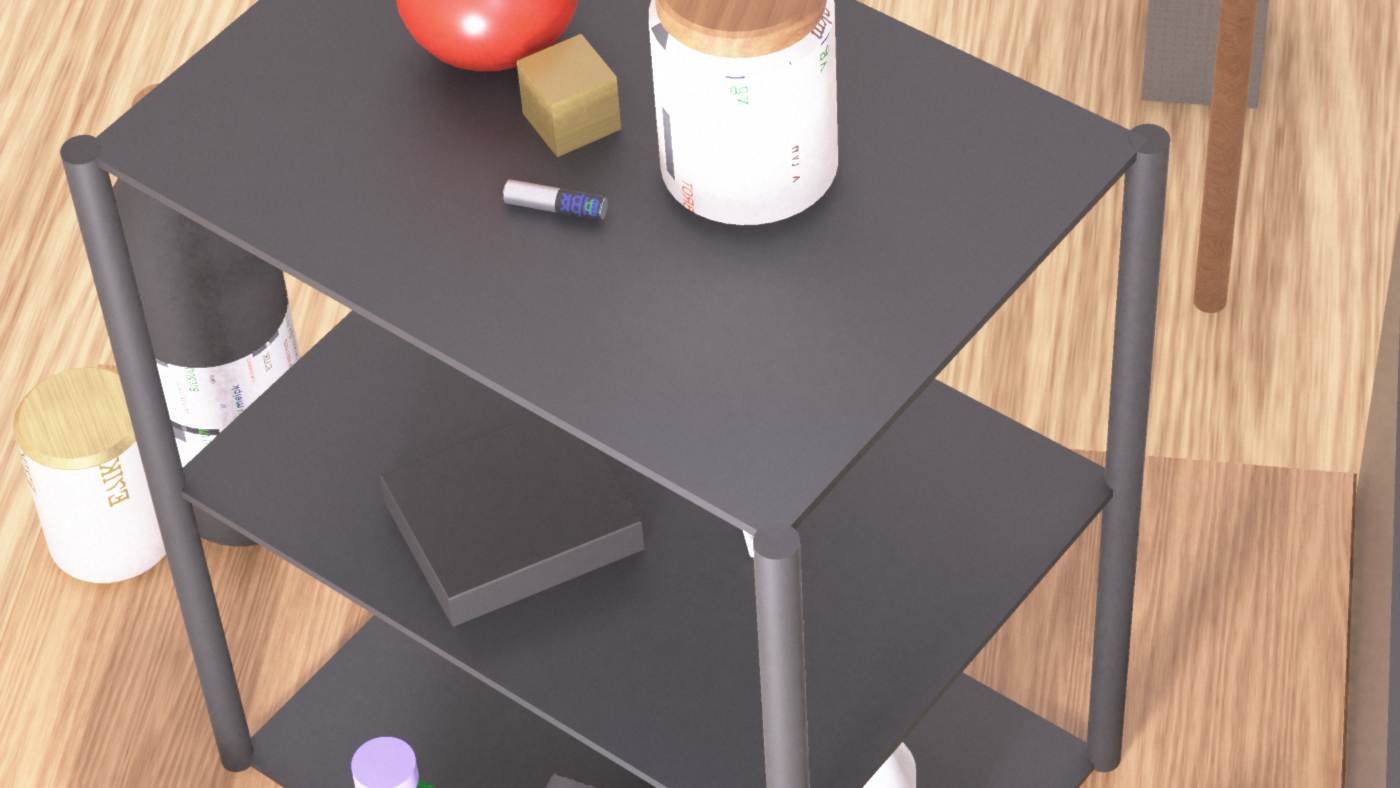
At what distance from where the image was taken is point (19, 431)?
1.894 m

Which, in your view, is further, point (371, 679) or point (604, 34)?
point (371, 679)

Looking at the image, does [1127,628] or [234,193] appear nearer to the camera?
[234,193]

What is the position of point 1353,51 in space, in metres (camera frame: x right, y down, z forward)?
(0.587, -0.308, 3.100)

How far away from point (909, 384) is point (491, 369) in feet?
0.567

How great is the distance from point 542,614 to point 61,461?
1.224ft

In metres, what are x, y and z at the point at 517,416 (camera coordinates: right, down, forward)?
(-0.091, 0.011, 1.716)

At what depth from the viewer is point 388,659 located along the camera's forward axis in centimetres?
191.0

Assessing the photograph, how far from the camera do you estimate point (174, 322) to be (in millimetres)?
1830

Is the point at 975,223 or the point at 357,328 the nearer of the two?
the point at 975,223

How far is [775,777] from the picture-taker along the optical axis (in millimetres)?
1472

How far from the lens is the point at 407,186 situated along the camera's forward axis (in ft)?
4.918

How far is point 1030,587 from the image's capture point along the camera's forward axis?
1632 mm

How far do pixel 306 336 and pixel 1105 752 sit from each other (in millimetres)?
1254

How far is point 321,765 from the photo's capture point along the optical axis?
186.5 centimetres

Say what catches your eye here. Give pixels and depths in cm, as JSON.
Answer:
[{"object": "box", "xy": [510, 516], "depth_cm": 164.6}, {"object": "battery", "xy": [555, 199], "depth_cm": 147.7}]

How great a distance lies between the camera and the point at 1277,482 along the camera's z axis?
6.462 feet

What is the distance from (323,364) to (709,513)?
221 millimetres
